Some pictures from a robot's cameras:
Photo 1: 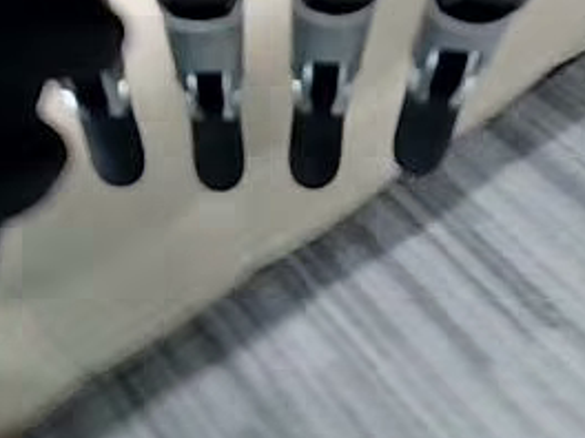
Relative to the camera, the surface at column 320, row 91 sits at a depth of 160 mm.
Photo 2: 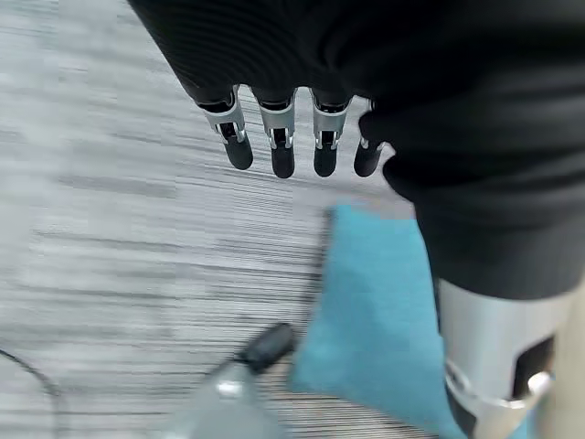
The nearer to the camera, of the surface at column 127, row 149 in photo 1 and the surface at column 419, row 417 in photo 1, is the surface at column 127, row 149 in photo 1.
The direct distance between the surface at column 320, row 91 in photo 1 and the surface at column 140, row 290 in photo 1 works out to 421 mm.
